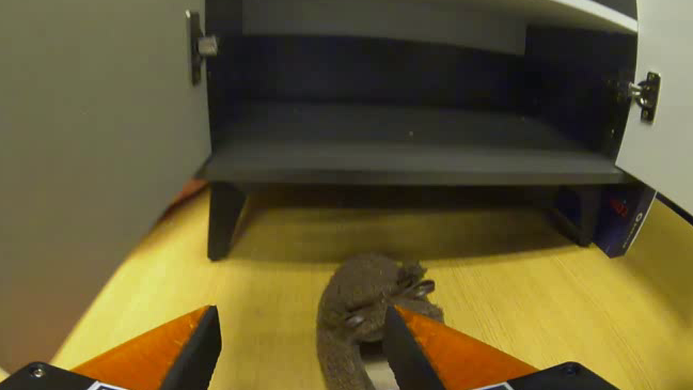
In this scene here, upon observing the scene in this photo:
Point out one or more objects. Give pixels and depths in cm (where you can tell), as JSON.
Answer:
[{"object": "cabinet", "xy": [404, 150], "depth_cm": 31.3}, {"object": "wooden floor", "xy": [644, 294]}]

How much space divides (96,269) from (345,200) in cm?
34.7

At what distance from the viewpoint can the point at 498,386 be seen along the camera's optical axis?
2.96 inches

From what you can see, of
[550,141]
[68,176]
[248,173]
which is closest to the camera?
[68,176]

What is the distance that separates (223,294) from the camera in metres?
0.283

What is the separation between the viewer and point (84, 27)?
88 mm

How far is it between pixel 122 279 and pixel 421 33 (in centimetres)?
52.8

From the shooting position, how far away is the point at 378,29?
1.440 feet

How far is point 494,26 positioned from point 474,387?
0.555 meters

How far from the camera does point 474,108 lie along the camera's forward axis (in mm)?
500

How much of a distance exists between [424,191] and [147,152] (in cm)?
38.4

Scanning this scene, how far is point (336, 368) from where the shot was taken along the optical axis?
21.1cm

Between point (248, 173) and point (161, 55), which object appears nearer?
point (161, 55)

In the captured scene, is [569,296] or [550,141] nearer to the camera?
[569,296]

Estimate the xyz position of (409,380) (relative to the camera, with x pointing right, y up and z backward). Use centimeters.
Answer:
(2.6, -7.9, -10.9)

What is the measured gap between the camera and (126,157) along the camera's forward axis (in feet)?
0.457

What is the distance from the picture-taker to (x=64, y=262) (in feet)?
0.311

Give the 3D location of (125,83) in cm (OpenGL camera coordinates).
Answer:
(-10.3, 5.9, -12.8)
